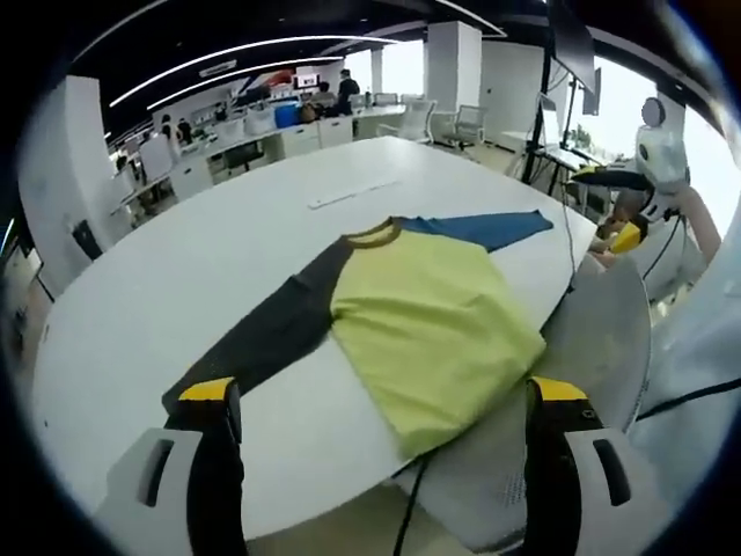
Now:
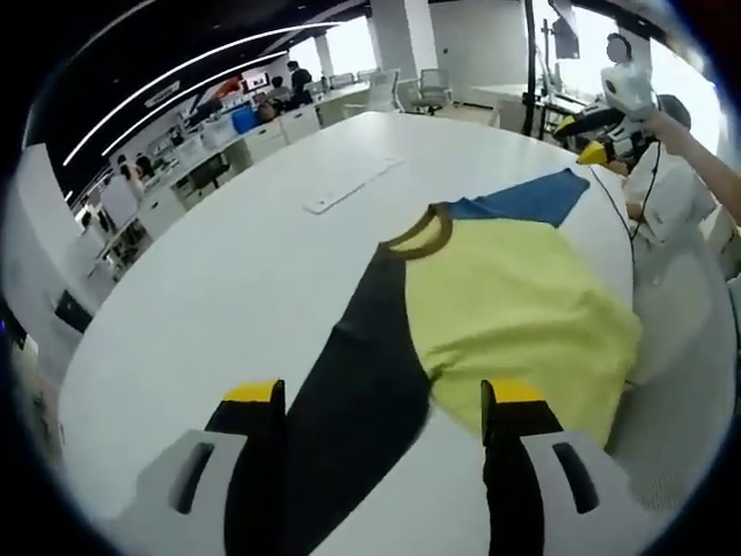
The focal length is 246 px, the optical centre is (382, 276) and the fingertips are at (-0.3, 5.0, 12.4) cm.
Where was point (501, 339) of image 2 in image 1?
[393, 307]
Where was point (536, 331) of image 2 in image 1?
[424, 310]
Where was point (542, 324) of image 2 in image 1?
[431, 307]
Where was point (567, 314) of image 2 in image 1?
[457, 306]
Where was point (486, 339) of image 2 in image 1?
[382, 304]
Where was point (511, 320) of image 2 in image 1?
[407, 297]
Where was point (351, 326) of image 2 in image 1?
[302, 279]
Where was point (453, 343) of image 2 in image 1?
[355, 299]
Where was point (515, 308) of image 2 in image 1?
[416, 292]
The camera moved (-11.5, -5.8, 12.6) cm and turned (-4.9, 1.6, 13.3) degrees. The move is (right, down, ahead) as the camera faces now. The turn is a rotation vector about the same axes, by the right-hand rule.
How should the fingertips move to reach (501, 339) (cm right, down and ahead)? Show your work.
Match in image 1: (393, 307)
Lens distortion: too large to triangulate
Depth by eye ≈ 23.7 cm
Right of the camera ≈ 12.9 cm
Down from the camera ≈ 6.8 cm
From the fingertips = (right, down, depth) − fingertips = (12.9, 6.8, 23.7) − (-0.3, 5.0, 12.4) = (13.2, 1.8, 11.3) cm
Between the fingers? no
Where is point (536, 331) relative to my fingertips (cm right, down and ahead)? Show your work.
Match in image 1: (424, 310)
Lens distortion: too large to triangulate
Depth by eye ≈ 23.1 cm
Right of the camera ≈ 17.3 cm
Down from the camera ≈ 6.2 cm
From the fingertips = (right, down, depth) − fingertips = (17.3, 6.2, 23.1) − (-0.3, 5.0, 12.4) = (17.6, 1.2, 10.7) cm
Between the fingers? no
